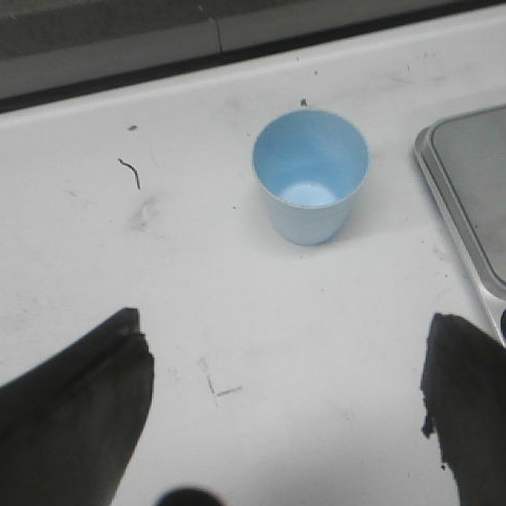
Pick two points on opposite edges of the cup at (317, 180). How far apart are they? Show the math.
True span ≈ 8.9 cm
Edge pixels: (295, 112), (335, 233)
Span in pixels = √((335 - 295)² + (233 - 112)²) = 127 px
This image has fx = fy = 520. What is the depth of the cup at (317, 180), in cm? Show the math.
Distance from the camera = focal length × true span / span in pixels = 520 × 8.9 / 127 = 36.4 cm
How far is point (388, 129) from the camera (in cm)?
43.5
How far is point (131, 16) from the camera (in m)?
0.391
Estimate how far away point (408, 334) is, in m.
0.359
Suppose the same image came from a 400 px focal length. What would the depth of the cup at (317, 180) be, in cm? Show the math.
Distance from the camera = focal length × true span / span in pixels = 400 × 8.9 / 127 = 28.0 cm
